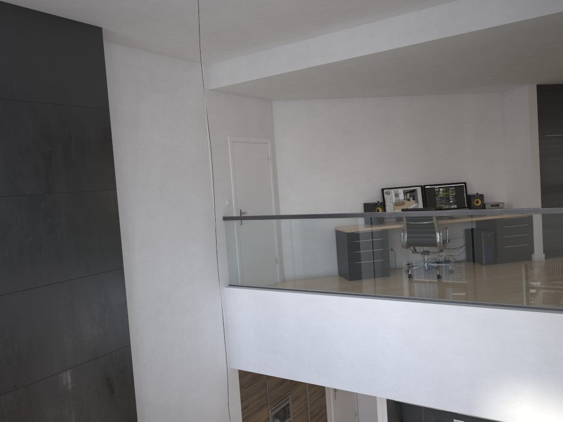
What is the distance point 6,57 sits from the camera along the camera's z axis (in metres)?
3.71

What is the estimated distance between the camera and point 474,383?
4593 mm

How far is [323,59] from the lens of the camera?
204 inches

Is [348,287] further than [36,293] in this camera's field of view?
Yes

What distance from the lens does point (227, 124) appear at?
6.37 meters

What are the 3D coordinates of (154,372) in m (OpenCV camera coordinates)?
(-1.37, 1.74, 5.24)

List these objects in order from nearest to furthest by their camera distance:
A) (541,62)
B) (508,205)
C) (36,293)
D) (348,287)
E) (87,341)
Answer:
(36,293) < (87,341) < (348,287) < (541,62) < (508,205)

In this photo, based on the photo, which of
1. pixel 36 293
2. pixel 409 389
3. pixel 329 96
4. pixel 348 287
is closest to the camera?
pixel 36 293

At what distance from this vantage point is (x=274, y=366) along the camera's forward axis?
5884 millimetres

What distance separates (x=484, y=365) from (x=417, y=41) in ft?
10.2

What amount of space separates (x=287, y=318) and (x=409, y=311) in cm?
149

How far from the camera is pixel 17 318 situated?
3.73 metres

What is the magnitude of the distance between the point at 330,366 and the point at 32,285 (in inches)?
126

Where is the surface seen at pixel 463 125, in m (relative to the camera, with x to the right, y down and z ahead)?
(2.94, -1.38, 7.87)

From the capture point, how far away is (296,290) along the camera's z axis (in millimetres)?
5730

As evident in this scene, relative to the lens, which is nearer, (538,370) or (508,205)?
(538,370)

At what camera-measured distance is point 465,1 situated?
4342mm

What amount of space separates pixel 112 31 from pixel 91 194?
1559 millimetres

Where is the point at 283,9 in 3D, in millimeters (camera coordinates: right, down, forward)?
(22, -1777, 4287)

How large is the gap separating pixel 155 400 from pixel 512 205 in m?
6.18

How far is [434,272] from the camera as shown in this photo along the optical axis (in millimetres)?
4813

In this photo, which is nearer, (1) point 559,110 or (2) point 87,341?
(2) point 87,341

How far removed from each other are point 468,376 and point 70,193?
398 cm
